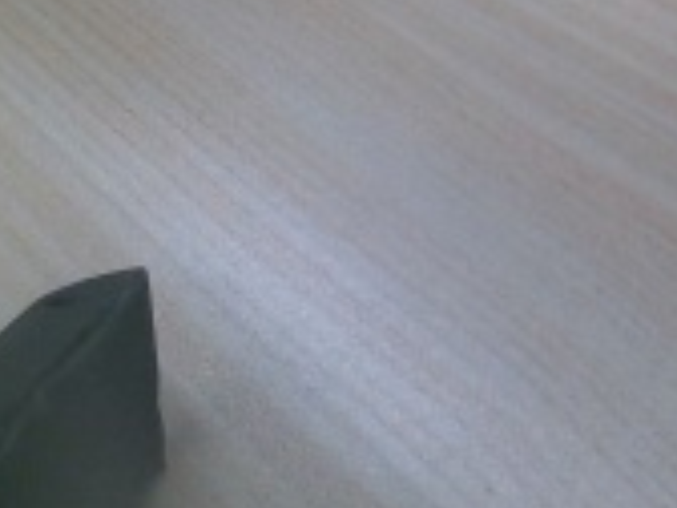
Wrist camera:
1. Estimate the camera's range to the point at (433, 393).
Maybe 0.106 meters.
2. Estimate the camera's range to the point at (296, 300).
Maybe 0.113 meters.
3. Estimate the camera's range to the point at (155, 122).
Maybe 0.130 meters.
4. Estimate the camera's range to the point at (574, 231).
Maybe 0.115 meters.
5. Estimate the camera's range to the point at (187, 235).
Maybe 0.120 meters.
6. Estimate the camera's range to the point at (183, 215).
Maybe 0.121 meters.
